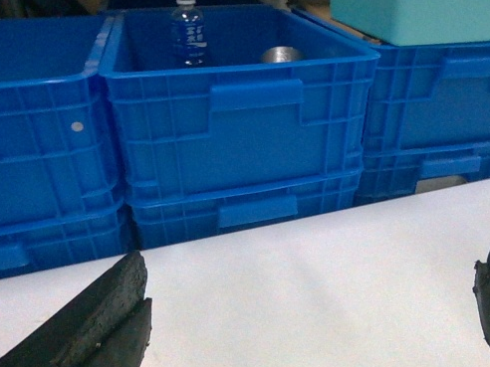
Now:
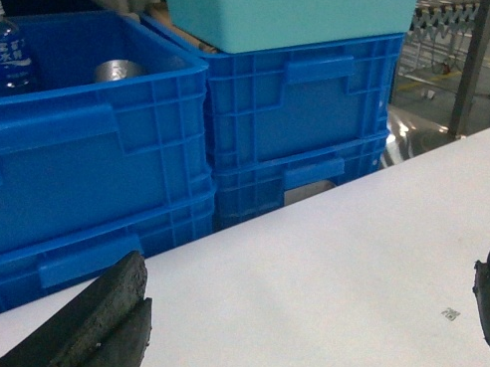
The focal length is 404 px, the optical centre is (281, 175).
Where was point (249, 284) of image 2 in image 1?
[392, 253]
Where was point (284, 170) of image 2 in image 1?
[422, 160]
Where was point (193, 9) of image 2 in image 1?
[363, 4]
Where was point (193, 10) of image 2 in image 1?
[362, 5]
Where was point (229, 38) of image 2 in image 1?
[399, 32]
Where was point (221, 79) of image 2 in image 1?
[383, 68]
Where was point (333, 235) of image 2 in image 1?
[469, 224]
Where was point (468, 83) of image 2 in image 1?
out of view
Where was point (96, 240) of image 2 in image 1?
[263, 195]
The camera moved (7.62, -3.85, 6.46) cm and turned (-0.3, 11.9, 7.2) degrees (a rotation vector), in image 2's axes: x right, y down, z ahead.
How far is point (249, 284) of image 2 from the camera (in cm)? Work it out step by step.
Same point in image 1: (392, 253)
Lens distortion: small
Without the rotation = (392, 253) rotated by (0.3, -11.9, -7.2) degrees = (314, 239)
Disparity in x = 314 - 249 = 65 px
Pixels from centre = 314 - 281 = 33 px
Depth = (focal length · move right - pixels from centre · move ahead) / disparity = (404 · 7.62 - 33 · 6.46) / 65 = (3078.48 - 213.18) / 65 = 2865.3 / 65 = 44.1 cm
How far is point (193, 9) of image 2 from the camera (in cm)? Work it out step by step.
Same point in image 1: (363, 4)
Lens distortion: small
Without the rotation = (363, 4) rotated by (0.3, -11.9, -7.2) degrees = (256, 0)
Disparity in x = 256 - 193 = 63 px
Pixels from centre = 256 - 281 = -25 px
Depth = (focal length · move right - pixels from centre · move ahead) / disparity = (404 · 7.62 - (-25) · 6.46) / 63 = (3078.48 - (-161.5)) / 63 = 3239.98 / 63 = 51.4 cm
